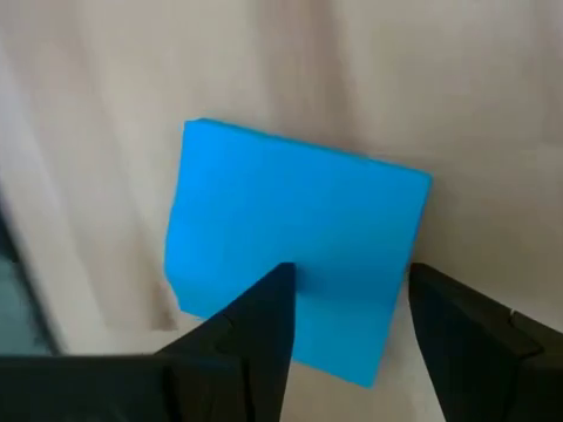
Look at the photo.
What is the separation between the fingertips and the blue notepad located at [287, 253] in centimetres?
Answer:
~1.9 cm
